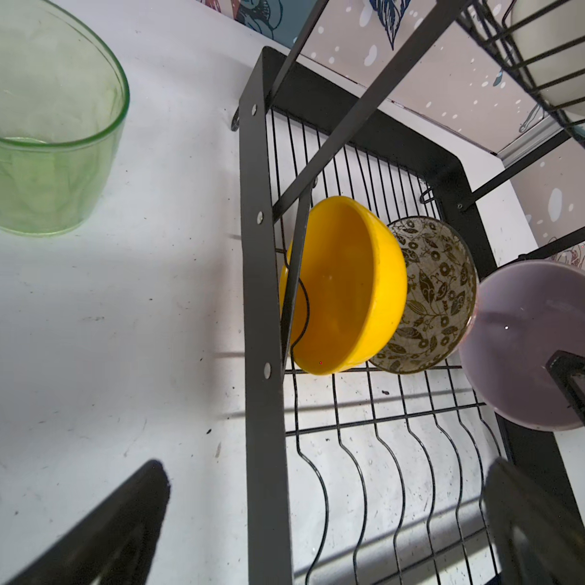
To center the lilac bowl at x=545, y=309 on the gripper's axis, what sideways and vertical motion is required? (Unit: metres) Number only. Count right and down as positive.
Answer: 0.180, 0.046
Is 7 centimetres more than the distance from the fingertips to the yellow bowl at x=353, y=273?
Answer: no
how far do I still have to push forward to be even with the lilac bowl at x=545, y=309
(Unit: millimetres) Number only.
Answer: 163
